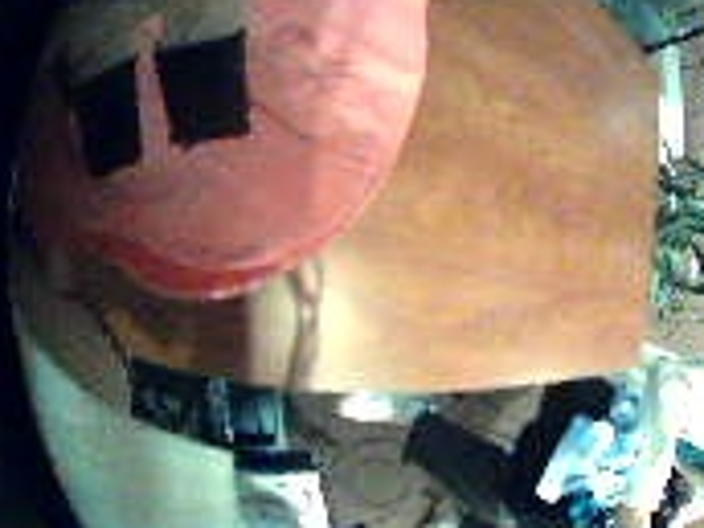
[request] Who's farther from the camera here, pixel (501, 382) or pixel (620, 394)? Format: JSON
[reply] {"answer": "pixel (620, 394)"}
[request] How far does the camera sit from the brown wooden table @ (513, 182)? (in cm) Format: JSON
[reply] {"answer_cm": 28.9}
